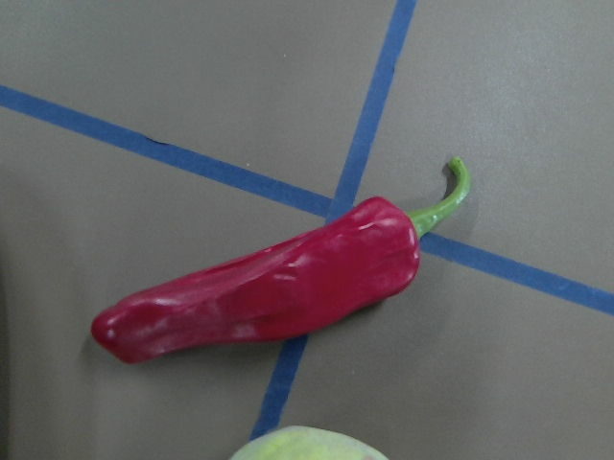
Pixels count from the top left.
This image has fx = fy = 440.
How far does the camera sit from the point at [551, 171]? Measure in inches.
Depth: 8.6 inches.
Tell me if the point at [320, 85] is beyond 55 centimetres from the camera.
No
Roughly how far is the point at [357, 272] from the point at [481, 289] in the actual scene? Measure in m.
They're about 0.070 metres apart.
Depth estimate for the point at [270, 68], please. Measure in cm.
The camera is 22.4 centimetres from the point at [270, 68].
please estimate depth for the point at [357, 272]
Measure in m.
Looks like 0.175 metres.
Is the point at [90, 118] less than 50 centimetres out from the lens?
Yes
